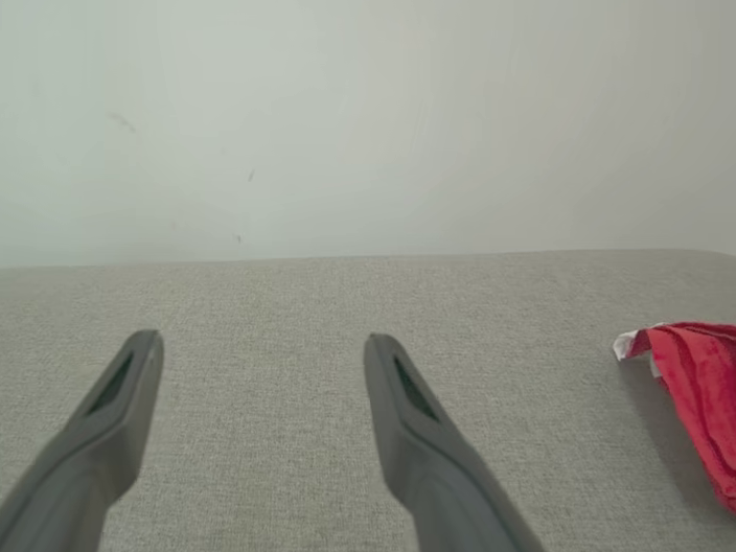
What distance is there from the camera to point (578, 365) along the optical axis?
1.074 ft

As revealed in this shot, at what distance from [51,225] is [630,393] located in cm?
72.2

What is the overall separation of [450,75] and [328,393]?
1.556 feet

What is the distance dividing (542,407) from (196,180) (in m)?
0.54

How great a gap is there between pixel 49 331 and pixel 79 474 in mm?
329

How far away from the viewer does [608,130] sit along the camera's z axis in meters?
0.69

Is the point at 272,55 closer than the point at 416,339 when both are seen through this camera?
No

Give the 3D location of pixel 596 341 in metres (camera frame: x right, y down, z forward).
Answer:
(0.141, 0.042, 0.351)

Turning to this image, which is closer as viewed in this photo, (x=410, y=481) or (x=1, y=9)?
(x=410, y=481)

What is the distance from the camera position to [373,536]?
8.56 inches

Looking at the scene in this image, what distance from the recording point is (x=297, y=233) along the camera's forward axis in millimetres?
720

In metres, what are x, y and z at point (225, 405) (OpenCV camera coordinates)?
(-0.080, 0.073, 0.277)

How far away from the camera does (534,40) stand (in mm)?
631

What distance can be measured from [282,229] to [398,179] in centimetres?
16.9

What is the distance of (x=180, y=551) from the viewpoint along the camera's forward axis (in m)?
0.20

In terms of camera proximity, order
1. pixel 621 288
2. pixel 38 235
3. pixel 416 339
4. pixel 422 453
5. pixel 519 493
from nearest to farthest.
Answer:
pixel 422 453 → pixel 519 493 → pixel 416 339 → pixel 621 288 → pixel 38 235

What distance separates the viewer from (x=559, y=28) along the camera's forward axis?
0.63 meters

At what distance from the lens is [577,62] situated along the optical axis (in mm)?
646

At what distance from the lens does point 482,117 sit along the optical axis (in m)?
0.67

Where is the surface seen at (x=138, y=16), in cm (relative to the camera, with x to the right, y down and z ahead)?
(-26.6, -30.4, 57.5)

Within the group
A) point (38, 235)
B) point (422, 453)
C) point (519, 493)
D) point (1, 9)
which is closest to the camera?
point (422, 453)

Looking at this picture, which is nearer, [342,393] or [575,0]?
[342,393]

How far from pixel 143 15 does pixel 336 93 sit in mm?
242
